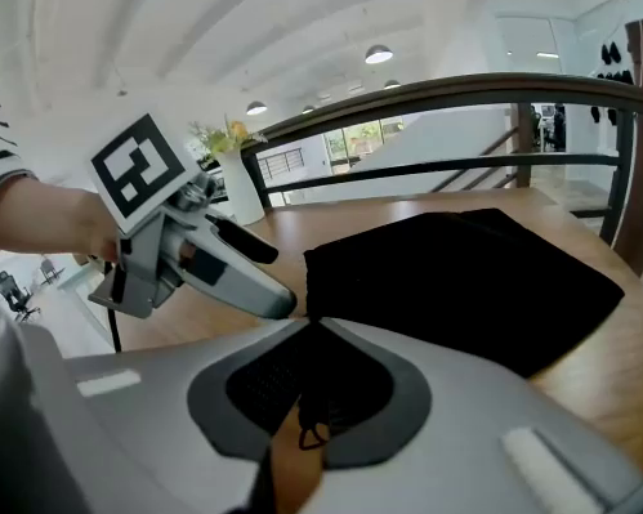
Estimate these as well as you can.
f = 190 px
### I'd like the distance from the camera to the surface at (220, 88). (in metres) Number only.
3.61

### I'd like the distance from the camera to the surface at (147, 190). (in metres) Number only.
0.09

### I'd like the distance from the camera to the surface at (473, 137). (in metres) Number only.
1.33

### I'd like the distance from the camera to the surface at (137, 188). (in metres) Number only.
0.09

